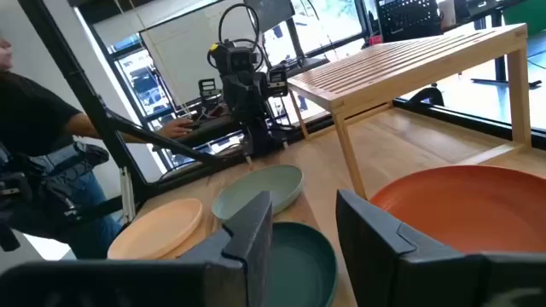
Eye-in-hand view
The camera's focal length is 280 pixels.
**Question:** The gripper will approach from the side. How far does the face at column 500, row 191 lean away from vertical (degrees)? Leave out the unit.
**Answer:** 66

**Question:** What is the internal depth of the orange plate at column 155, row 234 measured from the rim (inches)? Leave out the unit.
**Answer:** 0.7

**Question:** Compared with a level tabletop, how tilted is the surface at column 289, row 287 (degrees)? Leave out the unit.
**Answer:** 2

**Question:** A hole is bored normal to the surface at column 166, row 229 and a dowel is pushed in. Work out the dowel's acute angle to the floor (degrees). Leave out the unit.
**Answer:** 88

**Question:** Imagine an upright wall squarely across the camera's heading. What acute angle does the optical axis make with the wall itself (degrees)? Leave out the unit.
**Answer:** 70

